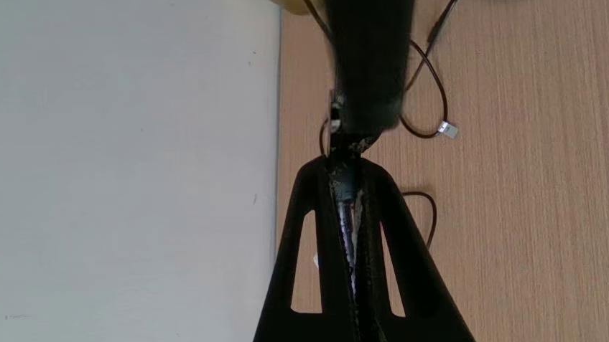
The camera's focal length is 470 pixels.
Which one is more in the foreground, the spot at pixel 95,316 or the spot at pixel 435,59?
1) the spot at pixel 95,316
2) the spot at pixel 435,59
1
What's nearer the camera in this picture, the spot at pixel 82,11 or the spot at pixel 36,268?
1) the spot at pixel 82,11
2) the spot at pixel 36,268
2
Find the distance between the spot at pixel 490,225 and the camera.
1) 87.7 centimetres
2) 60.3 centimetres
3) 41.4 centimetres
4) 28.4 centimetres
3
